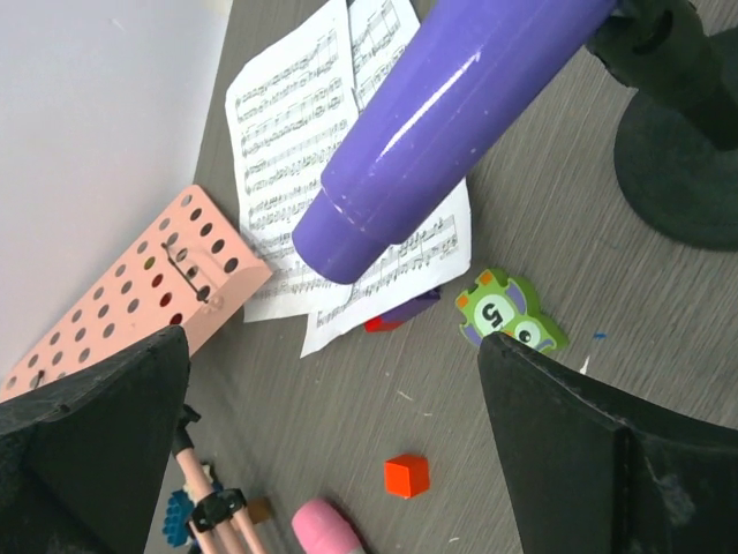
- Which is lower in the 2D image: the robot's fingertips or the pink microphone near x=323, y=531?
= The pink microphone near x=323, y=531
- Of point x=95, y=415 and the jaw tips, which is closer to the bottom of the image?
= Point x=95, y=415
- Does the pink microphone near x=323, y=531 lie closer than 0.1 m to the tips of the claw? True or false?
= False
